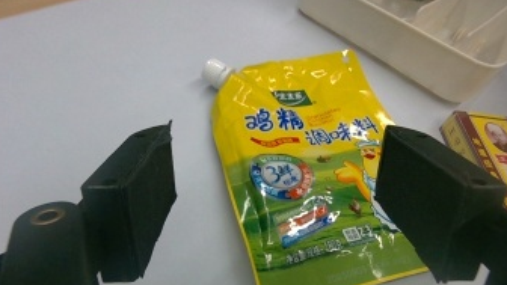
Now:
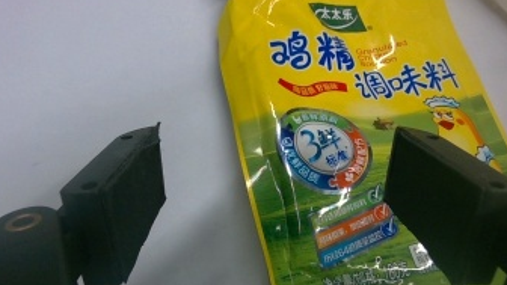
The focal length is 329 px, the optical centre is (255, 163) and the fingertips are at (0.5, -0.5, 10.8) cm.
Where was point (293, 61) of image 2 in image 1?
[260, 126]
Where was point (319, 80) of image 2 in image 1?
[279, 137]
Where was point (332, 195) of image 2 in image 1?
[287, 202]
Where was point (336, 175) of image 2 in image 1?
[290, 190]
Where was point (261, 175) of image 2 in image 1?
[241, 195]
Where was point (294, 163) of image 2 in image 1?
[262, 185]
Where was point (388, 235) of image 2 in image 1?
[327, 224]
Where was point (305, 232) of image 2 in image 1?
[271, 226]
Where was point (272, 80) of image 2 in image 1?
[246, 139]
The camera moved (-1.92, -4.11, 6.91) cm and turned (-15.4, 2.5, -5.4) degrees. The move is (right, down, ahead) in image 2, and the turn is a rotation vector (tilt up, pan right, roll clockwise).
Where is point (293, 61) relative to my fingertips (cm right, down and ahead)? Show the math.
Match in image 1: (260, 126)
Lens distortion: small
Corrected for the turn = (260, 126) rotated by (15.4, -2.5, 5.4) degrees = (254, 31)
Disparity in x = 254 - 293 = -39 px
Pixels from centre = 254 - 255 = -1 px
Depth = (focal length * move right - pixels from centre * move ahead) / disparity = (329 * (-1.92) - (-1) * 6.91) / (-39) = (-631.68 - (-6.91)) / (-39) = -624.77 / (-39) = 16.0 cm
Right of the camera = (x - centre x) * depth / focal length = (293 - 255) * 16.0 / 329 = 1.8 cm
Down from the camera = (y - centre y) * depth / focal length = (61 - 163) * 16.0 / 329 = -5.0 cm
From the fingertips = (right, down, depth) - fingertips = (1.8, -5.0, 16.0) - (0.5, -0.5, 10.8) = (1.3, -4.5, 5.2) cm
If I closed now, would that point be between the fingertips? no
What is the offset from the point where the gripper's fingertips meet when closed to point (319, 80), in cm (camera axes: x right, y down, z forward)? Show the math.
Match in image 1: (279, 137)
Lens distortion: small
Corrected for the turn = (279, 137) rotated by (15.4, -2.5, 5.4) degrees = (272, 46)
Disparity in x = 272 - 319 = -47 px
Pixels from centre = 272 - 255 = 17 px
Depth = (focal length * move right - pixels from centre * move ahead) / disparity = (329 * (-1.92) - 17 * 6.91) / (-47) = (-631.68 - 117.47) / (-47) = -749.15 / (-47) = 15.9 cm
Right of the camera = (x - centre x) * depth / focal length = (319 - 255) * 15.9 / 329 = 3.1 cm
Down from the camera = (y - centre y) * depth / focal length = (80 - 163) * 15.9 / 329 = -4.0 cm
From the fingertips = (right, down, depth) - fingertips = (3.1, -4.0, 15.9) - (0.5, -0.5, 10.8) = (2.6, -3.5, 5.1) cm
If I closed now, would that point be between the fingertips? no
